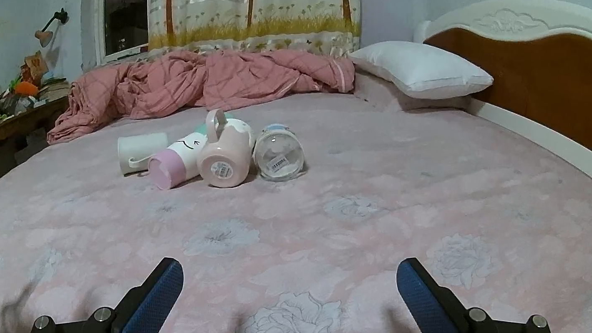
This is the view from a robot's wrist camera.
[request] Which side edge, left or right, could the white mug at (134, 150) reach only after the longer sideways trip?
[reply] Right
[request] If a tool sweeps the pink mug at (224, 160) leftward in the camera image, does the pink mug at (224, 160) get closer to the white mug at (134, 150)?
[reply] Yes
[request] With pixel x increasing to the right, is the white pillow at (424, 71)'s x-coordinate minus the image centre's x negative or positive?
[reply] Positive
